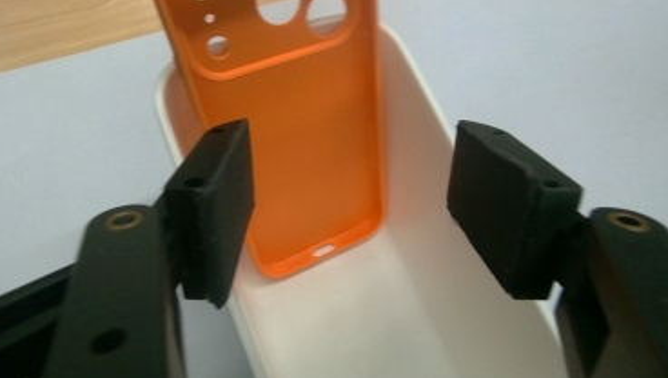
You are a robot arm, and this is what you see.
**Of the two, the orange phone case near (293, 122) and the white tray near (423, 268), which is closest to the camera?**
the orange phone case

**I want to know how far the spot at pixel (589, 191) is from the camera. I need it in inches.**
10.4 inches

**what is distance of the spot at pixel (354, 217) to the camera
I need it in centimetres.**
21.3 centimetres

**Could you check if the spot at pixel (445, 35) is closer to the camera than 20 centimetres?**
no

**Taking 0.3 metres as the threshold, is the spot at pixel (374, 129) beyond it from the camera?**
no

